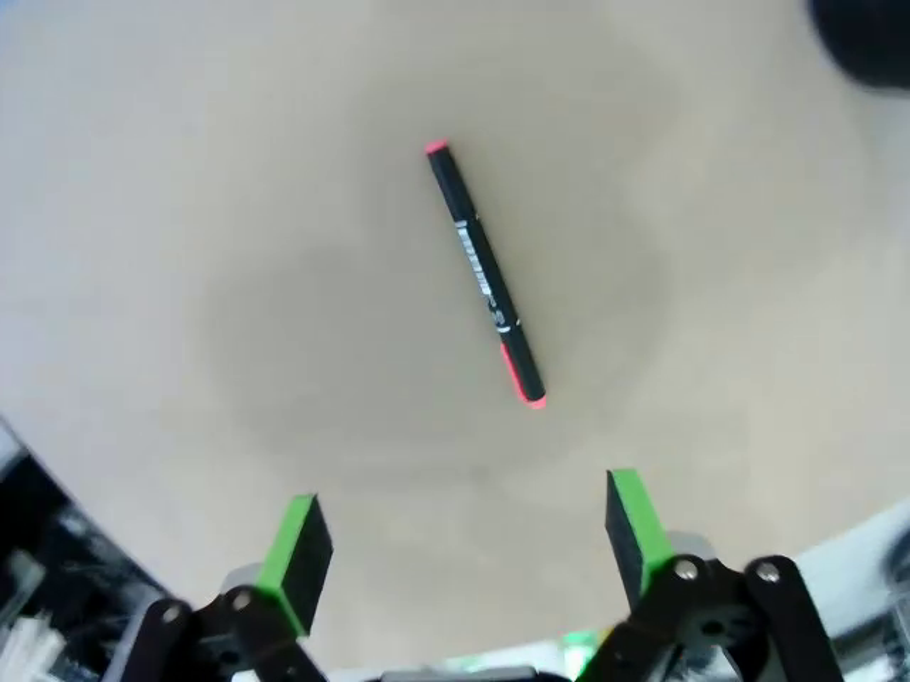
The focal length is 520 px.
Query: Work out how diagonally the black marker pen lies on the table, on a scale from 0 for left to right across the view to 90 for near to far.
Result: 69 deg
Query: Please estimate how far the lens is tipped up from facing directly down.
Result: 30 deg
